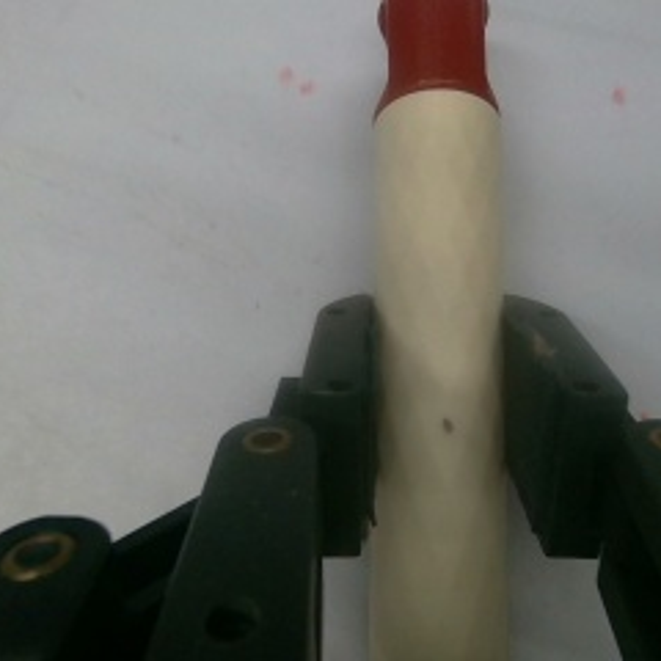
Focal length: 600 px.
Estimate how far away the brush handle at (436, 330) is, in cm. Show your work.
Actual size ≈ 1.8 cm
Edges: (381, 330), (497, 330)
Apparent size = 497 - 381 = 116 px
Depth = focal length · actual size / apparent size = 600 · 1.8 / 116 = 9.3 cm
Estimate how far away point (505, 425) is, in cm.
9.0
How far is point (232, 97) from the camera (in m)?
0.137
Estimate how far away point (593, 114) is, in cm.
13.3
